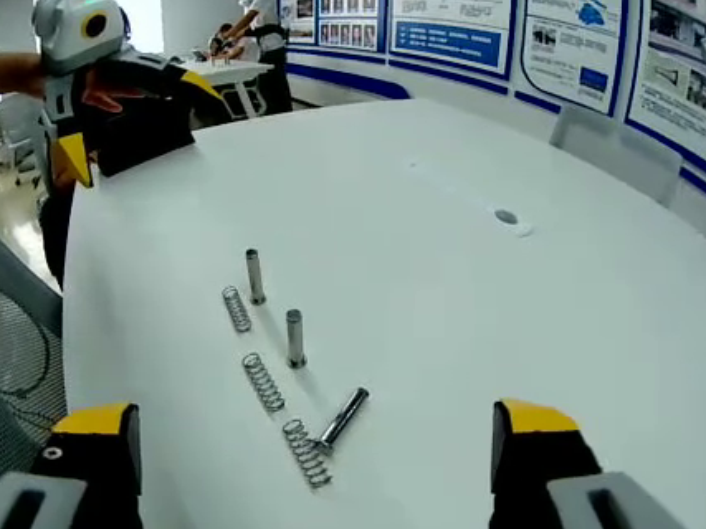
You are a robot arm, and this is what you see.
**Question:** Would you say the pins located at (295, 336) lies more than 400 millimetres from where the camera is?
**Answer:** no

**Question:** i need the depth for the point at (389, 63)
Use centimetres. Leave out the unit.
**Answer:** 273.5

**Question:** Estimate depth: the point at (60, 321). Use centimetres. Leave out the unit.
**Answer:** 29.7

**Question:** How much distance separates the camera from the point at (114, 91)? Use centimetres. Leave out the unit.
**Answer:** 26.8

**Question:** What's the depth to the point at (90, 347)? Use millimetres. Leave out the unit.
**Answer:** 260

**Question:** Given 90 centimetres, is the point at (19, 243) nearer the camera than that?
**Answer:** no

